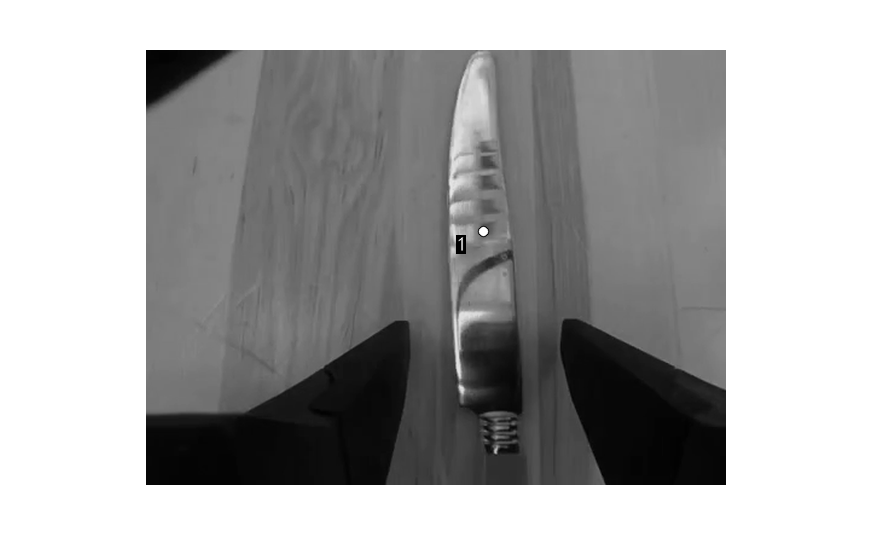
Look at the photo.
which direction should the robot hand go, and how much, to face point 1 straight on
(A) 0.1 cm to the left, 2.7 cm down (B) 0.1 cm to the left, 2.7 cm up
(B) 0.1 cm to the left, 2.7 cm up
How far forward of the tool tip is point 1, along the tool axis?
1.5 cm.
